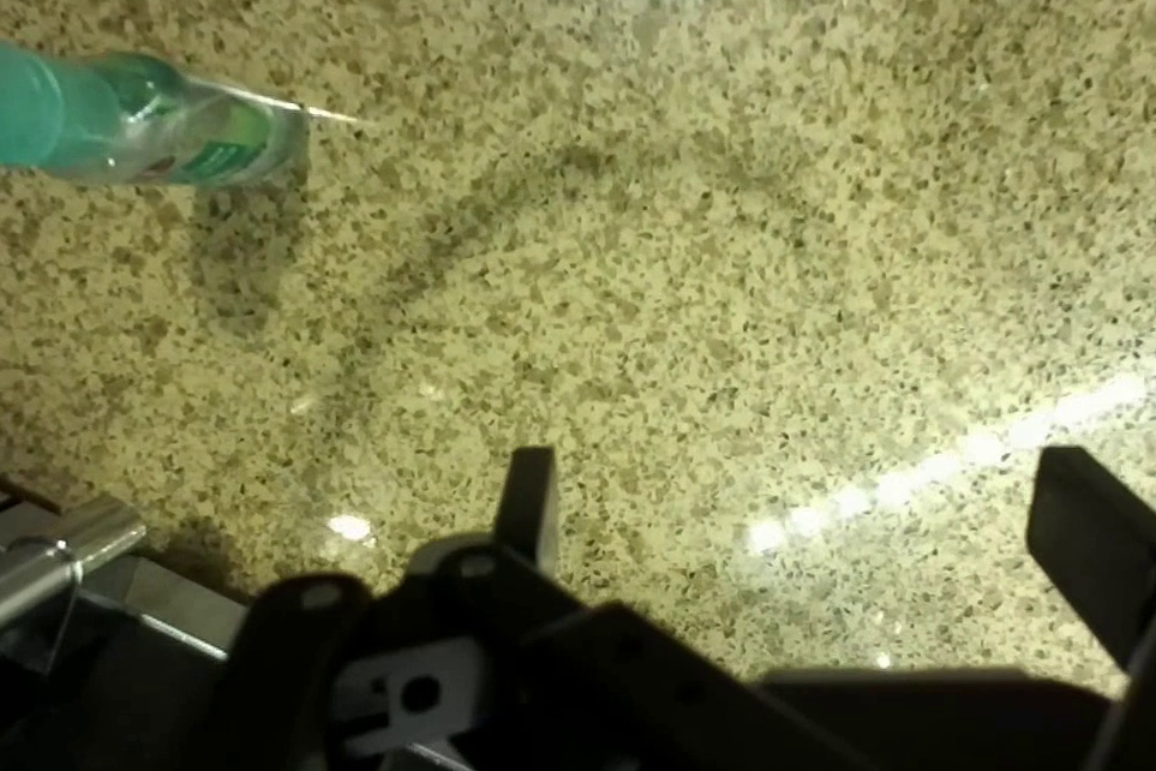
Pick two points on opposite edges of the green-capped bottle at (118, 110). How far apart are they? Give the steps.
Real size ≈ 2.8 cm
Edges: (113, 181), (123, 53)
Size in pixels = √((123 - 113)² + (181 - 53)²) = 128 px
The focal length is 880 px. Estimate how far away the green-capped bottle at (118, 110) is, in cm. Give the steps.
Depth = focal length · real size / size in pixels = 880 · 2.8 / 128 = 19.2 cm
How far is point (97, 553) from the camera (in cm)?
23.1
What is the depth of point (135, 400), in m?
0.301
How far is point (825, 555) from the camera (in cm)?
30.4
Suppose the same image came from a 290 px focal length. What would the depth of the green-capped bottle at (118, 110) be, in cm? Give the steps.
Depth = focal length · real size / size in pixels = 290 · 2.8 / 128 = 6.3 cm
